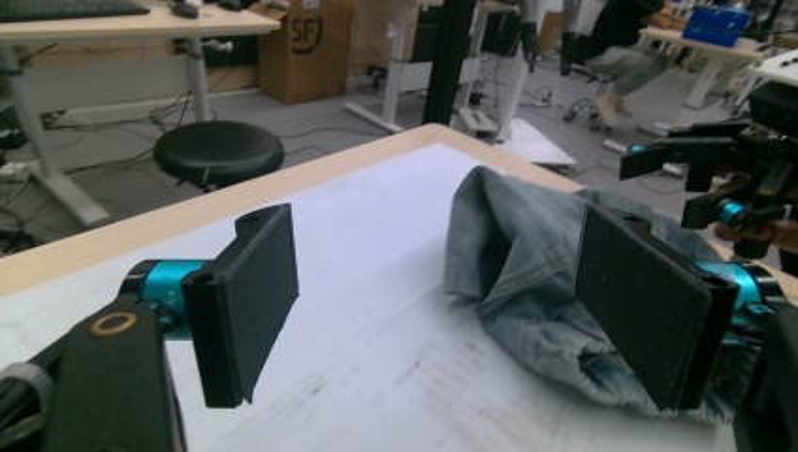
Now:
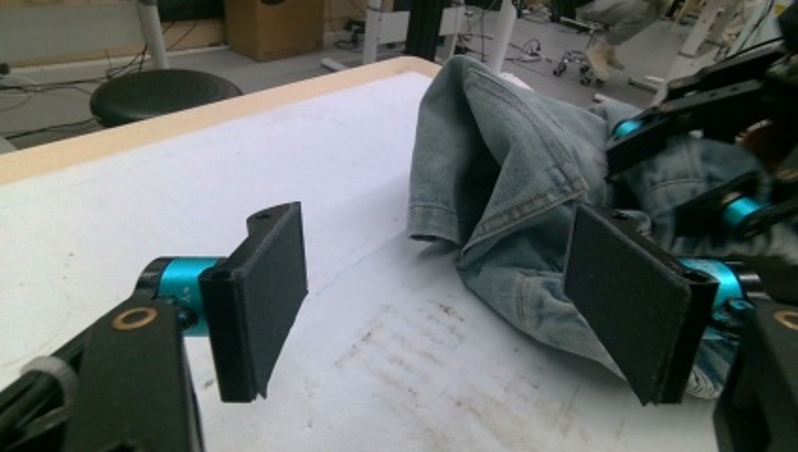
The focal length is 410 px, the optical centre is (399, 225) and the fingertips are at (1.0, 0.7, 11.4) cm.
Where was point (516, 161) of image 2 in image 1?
[521, 243]
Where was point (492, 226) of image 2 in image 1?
[504, 288]
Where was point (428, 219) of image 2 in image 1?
[458, 281]
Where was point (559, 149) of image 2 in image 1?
[552, 236]
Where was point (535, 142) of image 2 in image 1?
[534, 231]
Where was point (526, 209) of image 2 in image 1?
[528, 278]
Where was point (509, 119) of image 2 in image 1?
[516, 214]
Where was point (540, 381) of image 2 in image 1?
[537, 400]
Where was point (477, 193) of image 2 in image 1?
[493, 260]
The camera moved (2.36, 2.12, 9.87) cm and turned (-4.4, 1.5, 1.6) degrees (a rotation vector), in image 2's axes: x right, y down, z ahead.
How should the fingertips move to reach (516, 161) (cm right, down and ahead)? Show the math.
Same point in image 1: (521, 243)
Lens distortion: small
Without the rotation = (521, 243) rotated by (4.4, -1.5, -1.6) degrees = (509, 208)
Shift in y = 208 - 161 = 47 px
Pixels from centre = 208 - 225 = -17 px
Depth = (focal length * move down - pixels from centre * move ahead) / shift = (410 * 2.12 - (-17) * 9.87) / 47 = (869.2 - (-167.79)) / 47 = 1036.99 / 47 = 22.1 cm
Right of the camera = (x - centre x) * depth / focal length = (516 - 399) * 22.1 / 410 = 6.3 cm
Down from the camera = (y - centre y) * depth / focal length = (161 - 225) * 22.1 / 410 = -3.4 cm
Offset = (right, down, depth) - fingertips = (6.3, -3.4, 22.1) - (1.0, 0.7, 11.4) = (5.3, -4.1, 10.7) cm
Between the fingers? no
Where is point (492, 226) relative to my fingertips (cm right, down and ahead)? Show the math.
Same point in image 1: (504, 288)
Lens distortion: small
Without the rotation = (504, 288) rotated by (4.4, -1.5, -1.6) degrees = (493, 253)
Shift in y = 253 - 226 = 27 px
Pixels from centre = 253 - 225 = 28 px
Depth = (focal length * move down - pixels from centre * move ahead) / shift = (410 * 2.12 - 28 * 9.87) / 27 = (869.2 - 276.36) / 27 = 592.84 / 27 = 22.0 cm
Right of the camera = (x - centre x) * depth / focal length = (492 - 399) * 22.0 / 410 = 5.0 cm
Down from the camera = (y - centre y) * depth / focal length = (226 - 225) * 22.0 / 410 = 0.1 cm
Offset = (right, down, depth) - fingertips = (5.0, 0.1, 22.0) - (1.0, 0.7, 11.4) = (4.0, -0.6, 10.6) cm
Between the fingers? no
